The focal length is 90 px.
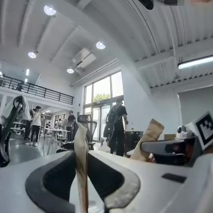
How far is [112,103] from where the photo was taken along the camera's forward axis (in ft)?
16.980

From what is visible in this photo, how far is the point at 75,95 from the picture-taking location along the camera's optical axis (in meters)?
6.548

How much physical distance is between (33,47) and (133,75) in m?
6.503

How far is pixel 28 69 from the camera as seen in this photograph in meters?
4.103

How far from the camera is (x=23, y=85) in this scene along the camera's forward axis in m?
3.831

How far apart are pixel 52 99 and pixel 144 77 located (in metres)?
5.417

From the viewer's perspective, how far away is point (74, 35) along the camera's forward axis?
382.0cm

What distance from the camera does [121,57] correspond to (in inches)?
70.89

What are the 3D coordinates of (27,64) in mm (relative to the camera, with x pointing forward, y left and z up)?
(3937, 5194, 3036)

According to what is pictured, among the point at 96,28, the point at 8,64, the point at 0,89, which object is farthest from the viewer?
the point at 8,64

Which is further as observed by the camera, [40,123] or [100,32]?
[40,123]

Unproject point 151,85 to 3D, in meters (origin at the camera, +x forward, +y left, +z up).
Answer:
(3.650, -1.915, 0.874)

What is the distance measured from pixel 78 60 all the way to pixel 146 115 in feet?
14.801

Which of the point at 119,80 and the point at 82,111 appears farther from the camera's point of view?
the point at 82,111

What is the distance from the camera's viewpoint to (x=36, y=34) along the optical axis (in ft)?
10.354

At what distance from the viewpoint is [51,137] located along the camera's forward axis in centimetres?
174.9

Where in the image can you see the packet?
(81, 166)

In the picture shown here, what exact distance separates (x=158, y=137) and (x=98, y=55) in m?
6.097
